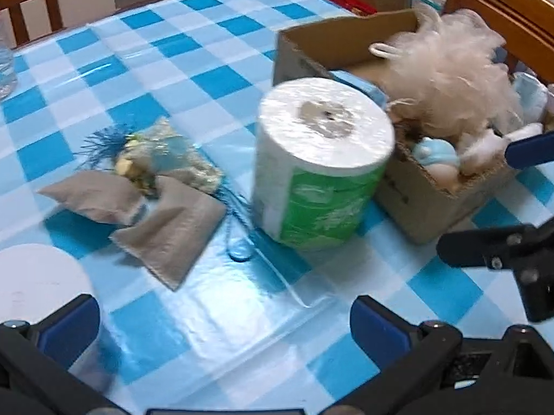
[request] If the image were mistakenly rotated a full 360 degrees, which side of centre would the cardboard box at (x=408, y=195) land on, left or right?
[reply] right
[request] If the image were flipped vertically, which would be further left, the grey linen pouch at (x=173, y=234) or the paper roll?
[reply] the grey linen pouch
[request] Would pushing the grey linen pouch to the left, as seen from the camera, move it toward the paper roll?
[reply] no
[request] If the cardboard box at (x=408, y=195) gets towed away from the middle of the image, which side goes last, right or left?
[reply] left
[request] After a quarter turn clockwise of the image, which of the paper roll or the grey linen pouch lies closer to the left edge?
[reply] the grey linen pouch
